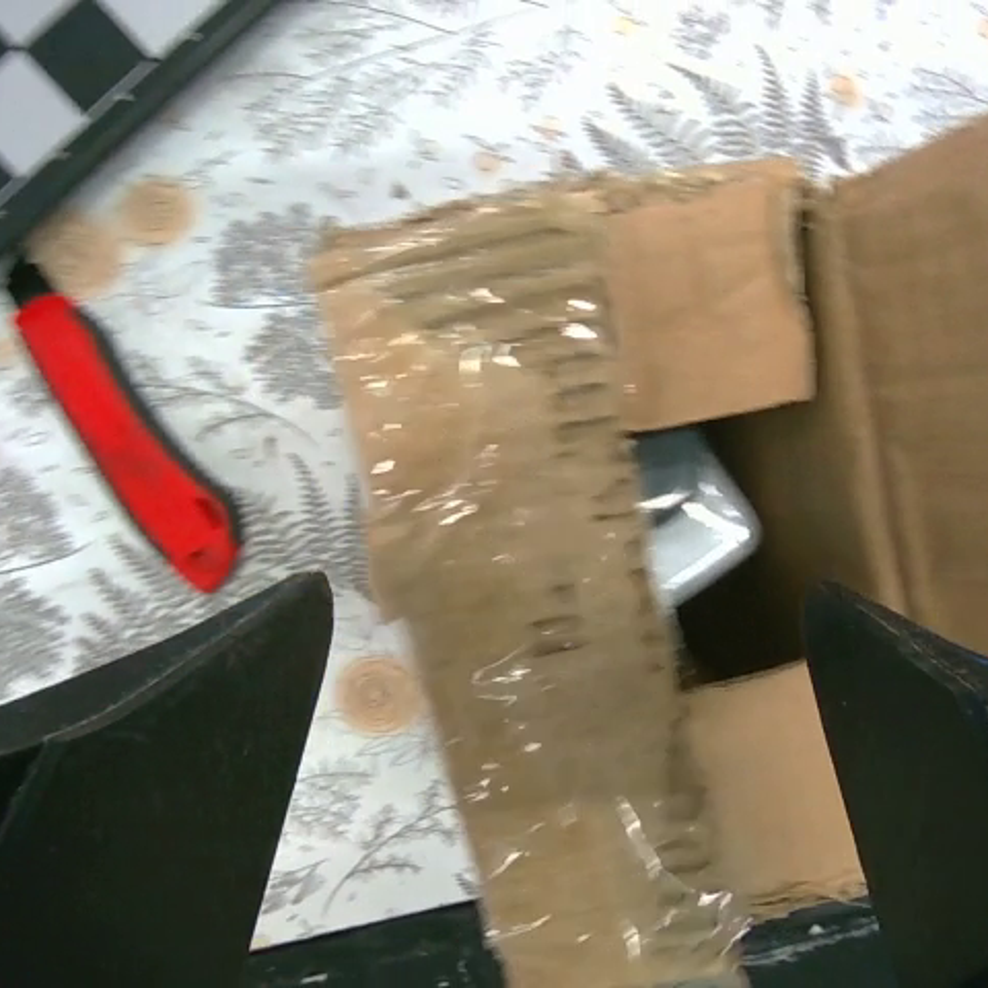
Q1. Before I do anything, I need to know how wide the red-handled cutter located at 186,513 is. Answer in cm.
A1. 3.0cm

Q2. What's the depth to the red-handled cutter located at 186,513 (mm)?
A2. 344mm

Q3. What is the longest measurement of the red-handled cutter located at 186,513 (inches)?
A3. 6.1in

